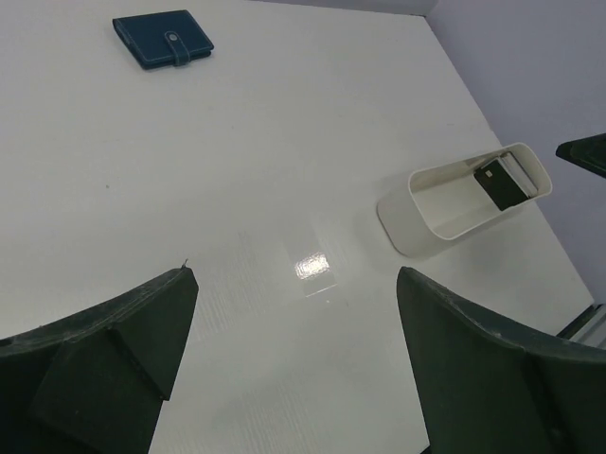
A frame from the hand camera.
From this vantage point, how far off is the credit cards at x=501, y=184? Roughly is fine. -> The credit cards at x=501, y=184 sits about 64 cm away.
So how far away from us is the white tray at x=417, y=232 in this picture? Roughly is fine. -> 48 cm or so.
camera to the spot at x=445, y=215 distance pls
Roughly is fine. -> 59 cm, roughly.
I need the actual distance from the spot at x=384, y=78 to the white tray at x=417, y=232, not the on-screen one. Roughly is fine. -> Looks like 34 cm.
